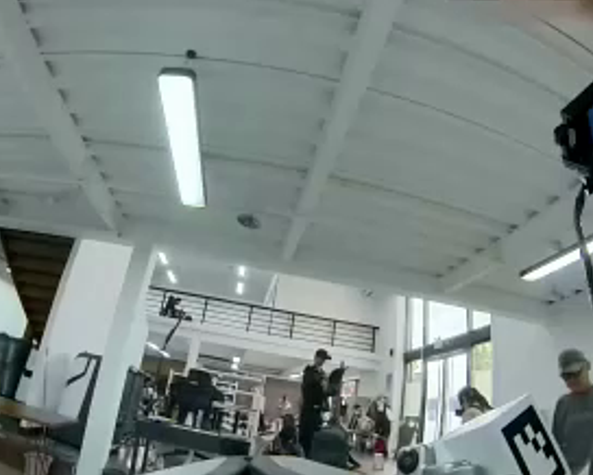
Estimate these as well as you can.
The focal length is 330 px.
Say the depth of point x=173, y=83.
Roughly 1.599 m
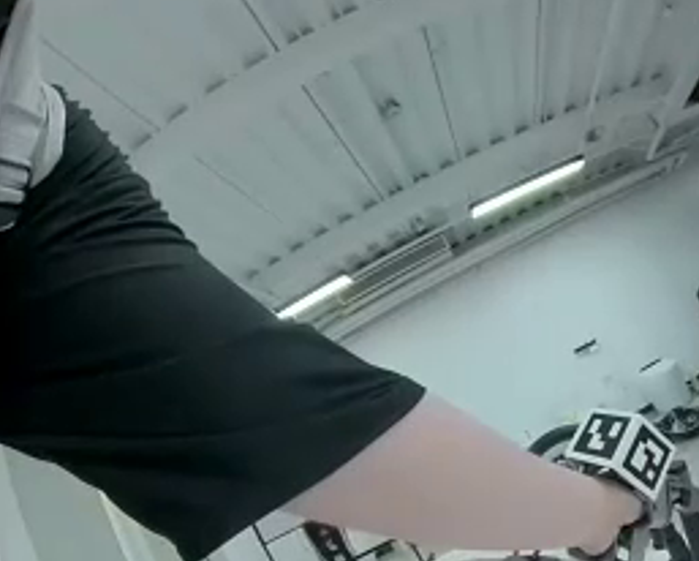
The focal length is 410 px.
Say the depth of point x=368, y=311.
Roughly 4.756 m
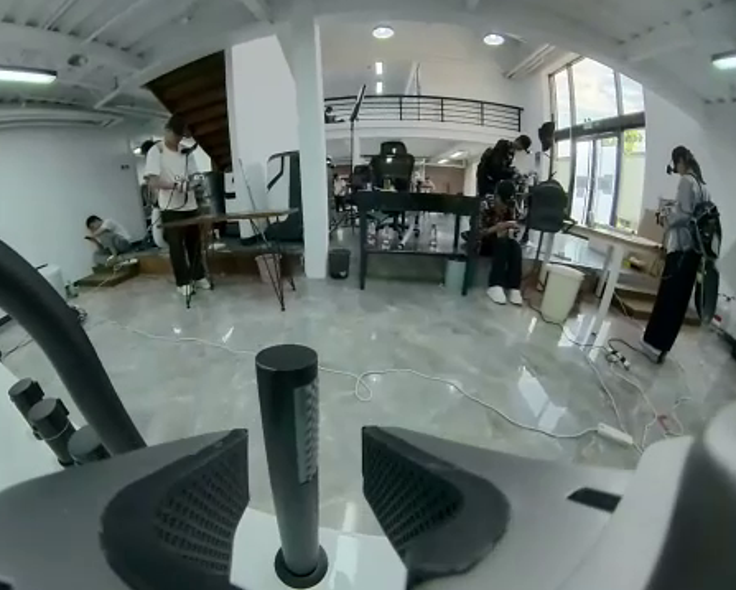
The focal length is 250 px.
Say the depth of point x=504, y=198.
Roughly 2.281 m
